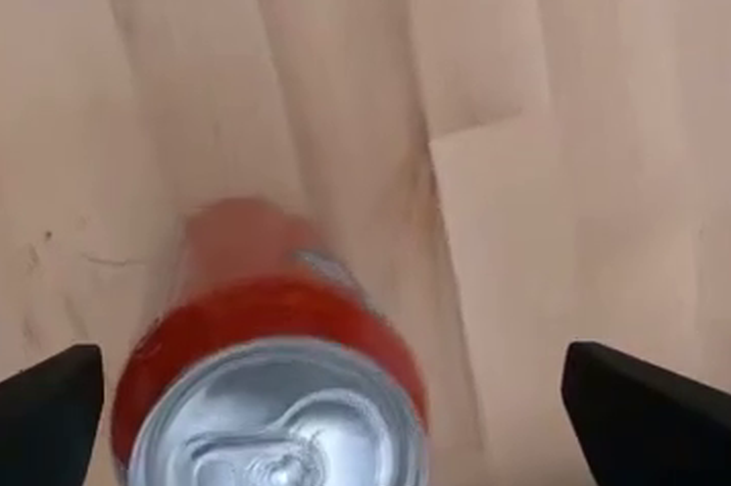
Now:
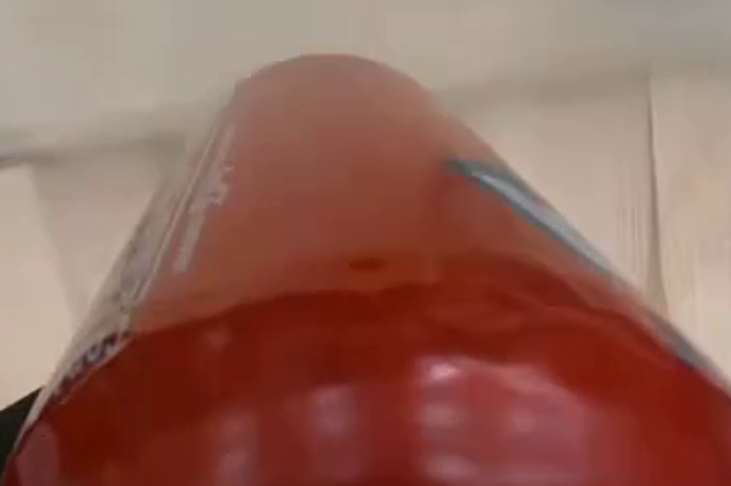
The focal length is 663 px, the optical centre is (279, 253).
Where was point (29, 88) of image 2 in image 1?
out of view
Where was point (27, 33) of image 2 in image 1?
out of view
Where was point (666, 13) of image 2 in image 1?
out of view
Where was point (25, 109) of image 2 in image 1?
out of view
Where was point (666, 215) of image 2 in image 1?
out of view
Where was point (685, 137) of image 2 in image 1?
out of view
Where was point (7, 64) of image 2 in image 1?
out of view
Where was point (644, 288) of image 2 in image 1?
out of view
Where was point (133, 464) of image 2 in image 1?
on the gripper
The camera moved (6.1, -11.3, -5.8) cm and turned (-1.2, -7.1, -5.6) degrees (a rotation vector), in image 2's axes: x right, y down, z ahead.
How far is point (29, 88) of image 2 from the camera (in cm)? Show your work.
In image 1: out of view, so can't triangulate
Depth by eye ≈ 21.1 cm
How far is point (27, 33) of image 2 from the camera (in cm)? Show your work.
In image 1: out of view, so can't triangulate
Depth by eye ≈ 20.7 cm
